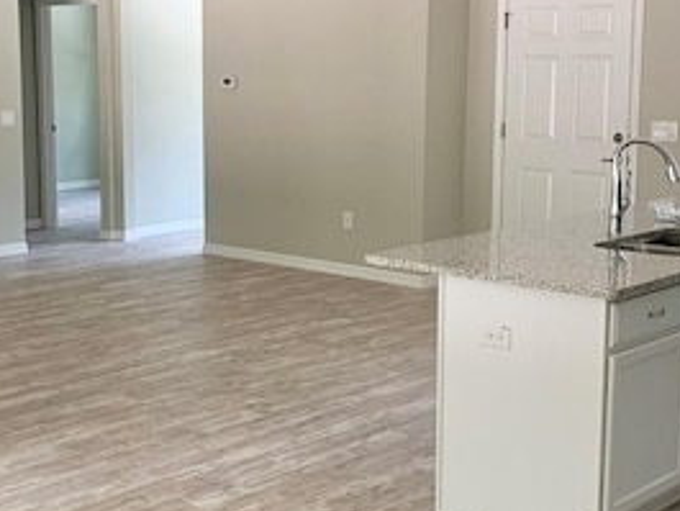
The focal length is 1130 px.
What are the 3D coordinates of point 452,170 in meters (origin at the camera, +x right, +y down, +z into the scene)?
(0.78, -0.60, 8.16)

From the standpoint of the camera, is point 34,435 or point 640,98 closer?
point 34,435

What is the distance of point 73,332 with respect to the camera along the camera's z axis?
6.50m

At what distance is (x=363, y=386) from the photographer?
5.58 meters

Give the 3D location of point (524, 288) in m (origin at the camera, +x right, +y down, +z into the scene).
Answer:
(0.58, 0.10, 3.69)

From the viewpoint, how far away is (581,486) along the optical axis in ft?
12.1

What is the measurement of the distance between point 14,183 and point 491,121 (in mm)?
3785

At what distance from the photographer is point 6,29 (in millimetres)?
8605

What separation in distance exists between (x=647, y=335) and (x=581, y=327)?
264mm

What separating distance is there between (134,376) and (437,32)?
11.3 feet

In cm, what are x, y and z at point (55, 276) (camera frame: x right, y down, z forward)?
(-209, 15, 816)

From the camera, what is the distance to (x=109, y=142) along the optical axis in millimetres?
9659

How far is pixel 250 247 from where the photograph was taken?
8.99 metres

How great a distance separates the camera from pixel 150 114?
974 centimetres

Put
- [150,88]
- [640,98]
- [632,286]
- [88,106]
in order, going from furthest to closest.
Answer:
[88,106]
[150,88]
[640,98]
[632,286]

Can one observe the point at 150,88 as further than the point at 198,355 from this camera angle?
Yes

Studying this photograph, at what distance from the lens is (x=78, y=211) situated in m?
11.6

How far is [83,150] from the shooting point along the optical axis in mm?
12920

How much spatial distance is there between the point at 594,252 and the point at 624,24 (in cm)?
367

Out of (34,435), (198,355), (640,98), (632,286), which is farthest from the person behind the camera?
(640,98)

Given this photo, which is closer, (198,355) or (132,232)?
(198,355)

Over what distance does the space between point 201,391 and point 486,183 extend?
3.41m

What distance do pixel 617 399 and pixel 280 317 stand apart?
11.8 feet
